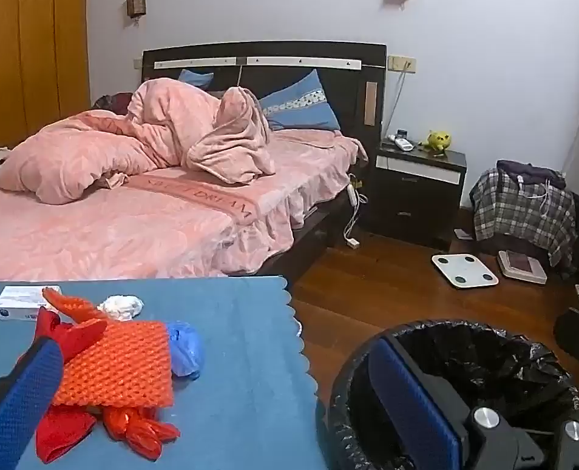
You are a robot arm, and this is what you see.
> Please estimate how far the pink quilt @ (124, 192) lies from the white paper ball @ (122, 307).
76.5 centimeters or so.
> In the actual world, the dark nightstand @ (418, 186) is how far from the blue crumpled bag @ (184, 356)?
169.1 centimeters
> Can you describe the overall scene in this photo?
This is a bedroom with an unmade bed, a nightstand and a wooden floor. In the foreground, a covered table holds several small items next to a bin with a plastic liner. Parts of a gripper are visible at the edges of the view.
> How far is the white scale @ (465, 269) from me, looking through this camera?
Somewhere near 171.6 centimeters.
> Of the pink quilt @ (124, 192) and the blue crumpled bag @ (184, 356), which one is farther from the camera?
The pink quilt lies farther out.
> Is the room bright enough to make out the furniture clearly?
Yes, the room is lit well enough to see the furniture clearly.
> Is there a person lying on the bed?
No, nobody is visible on the bed.
